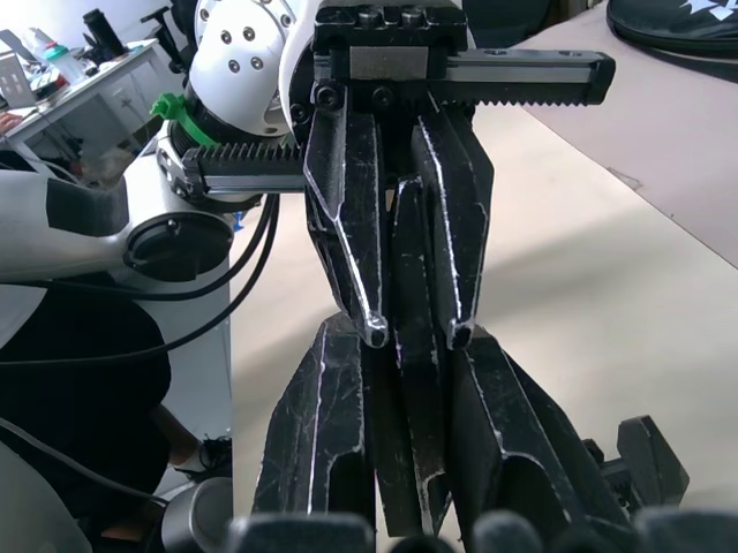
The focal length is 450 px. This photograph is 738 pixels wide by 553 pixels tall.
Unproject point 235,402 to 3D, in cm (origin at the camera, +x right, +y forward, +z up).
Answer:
(-11.2, 37.6, -11.1)

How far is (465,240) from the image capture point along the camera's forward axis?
3.03 inches

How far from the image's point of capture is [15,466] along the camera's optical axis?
0.279 metres

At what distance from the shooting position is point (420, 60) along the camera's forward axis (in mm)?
103

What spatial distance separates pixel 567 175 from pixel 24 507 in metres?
0.481

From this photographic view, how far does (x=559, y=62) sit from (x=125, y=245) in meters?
0.243

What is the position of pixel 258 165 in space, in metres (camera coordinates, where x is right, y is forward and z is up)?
(-0.044, 0.177, 0.041)

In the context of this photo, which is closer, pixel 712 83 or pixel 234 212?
pixel 234 212

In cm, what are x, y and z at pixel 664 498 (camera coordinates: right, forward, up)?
(10.8, 16.4, -8.4)

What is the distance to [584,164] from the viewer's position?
16.89 inches

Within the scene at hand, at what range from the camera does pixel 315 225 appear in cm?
9.3

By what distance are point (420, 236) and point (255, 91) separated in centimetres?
14.2

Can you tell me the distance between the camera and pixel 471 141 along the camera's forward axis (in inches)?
3.89

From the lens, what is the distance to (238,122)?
208mm

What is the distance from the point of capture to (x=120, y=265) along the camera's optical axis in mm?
272

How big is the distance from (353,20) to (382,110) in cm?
2.0

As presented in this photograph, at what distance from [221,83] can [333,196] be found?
13.8 centimetres

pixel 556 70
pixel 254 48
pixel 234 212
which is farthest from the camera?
pixel 234 212

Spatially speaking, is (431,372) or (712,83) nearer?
(431,372)

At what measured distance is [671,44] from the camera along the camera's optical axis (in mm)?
494

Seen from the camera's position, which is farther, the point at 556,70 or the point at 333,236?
the point at 556,70

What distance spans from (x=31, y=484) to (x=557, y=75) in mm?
362

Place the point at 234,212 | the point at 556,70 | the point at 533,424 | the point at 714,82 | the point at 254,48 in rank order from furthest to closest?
the point at 714,82 > the point at 234,212 > the point at 254,48 > the point at 556,70 > the point at 533,424
